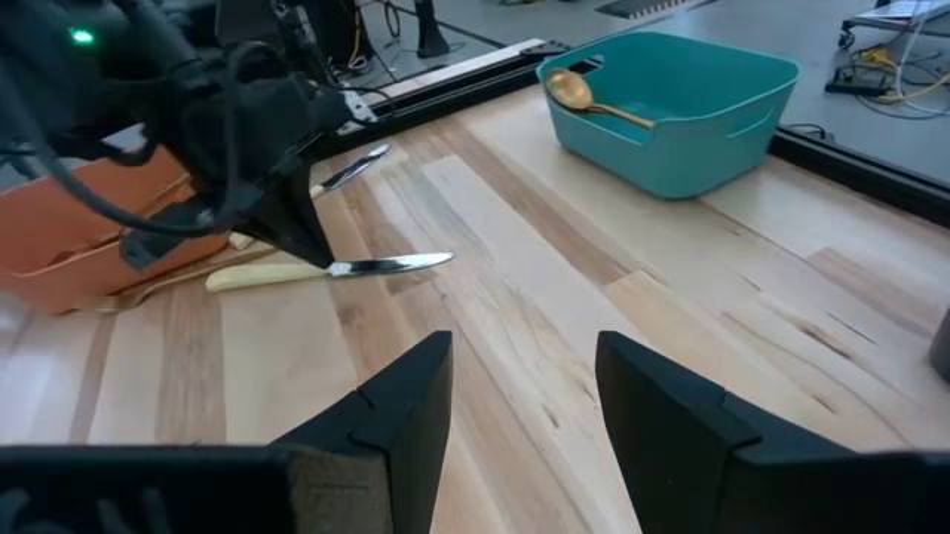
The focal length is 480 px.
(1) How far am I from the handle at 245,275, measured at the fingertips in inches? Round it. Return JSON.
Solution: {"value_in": 15}
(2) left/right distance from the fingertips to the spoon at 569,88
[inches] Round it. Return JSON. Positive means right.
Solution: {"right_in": 3}
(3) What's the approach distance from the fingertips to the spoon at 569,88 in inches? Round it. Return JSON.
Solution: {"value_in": 16}
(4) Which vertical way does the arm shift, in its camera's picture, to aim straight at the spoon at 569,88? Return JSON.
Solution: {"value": "up"}
